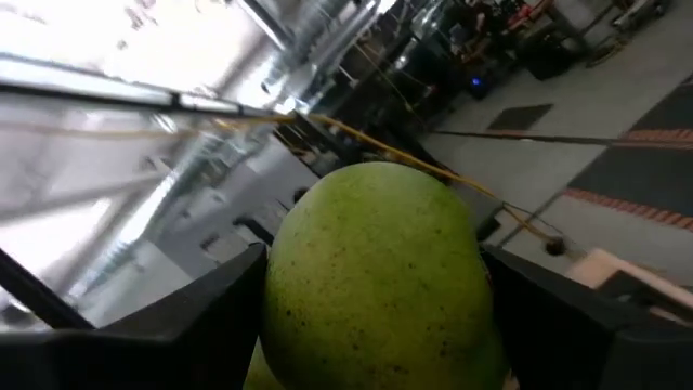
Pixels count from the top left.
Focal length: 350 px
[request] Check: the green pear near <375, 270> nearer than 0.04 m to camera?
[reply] no
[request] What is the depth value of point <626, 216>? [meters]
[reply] about 1.839 m
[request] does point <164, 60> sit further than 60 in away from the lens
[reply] yes
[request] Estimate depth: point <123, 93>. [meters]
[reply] about 1.804 m
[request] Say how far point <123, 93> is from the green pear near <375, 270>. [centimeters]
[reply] about 214.3 cm
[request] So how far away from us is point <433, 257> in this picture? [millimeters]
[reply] about 80 mm
